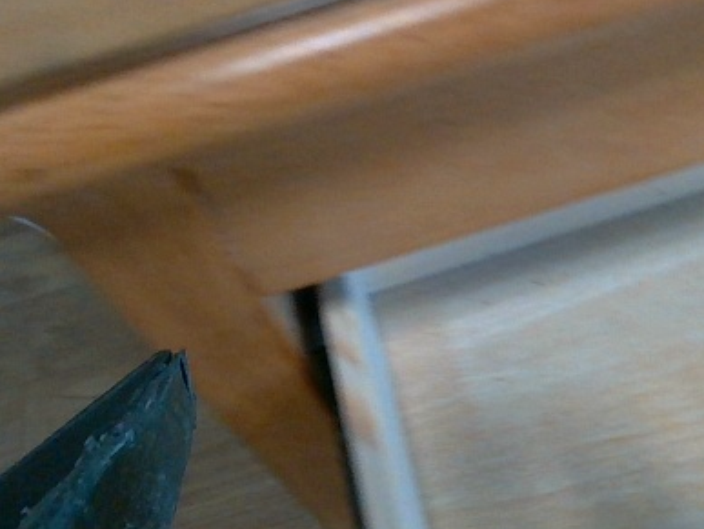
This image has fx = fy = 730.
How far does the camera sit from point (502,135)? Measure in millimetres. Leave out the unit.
190
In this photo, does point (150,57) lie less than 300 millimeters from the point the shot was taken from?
yes
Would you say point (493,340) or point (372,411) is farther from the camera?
point (493,340)
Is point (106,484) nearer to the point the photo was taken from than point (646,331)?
yes
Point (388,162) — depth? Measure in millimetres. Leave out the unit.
188
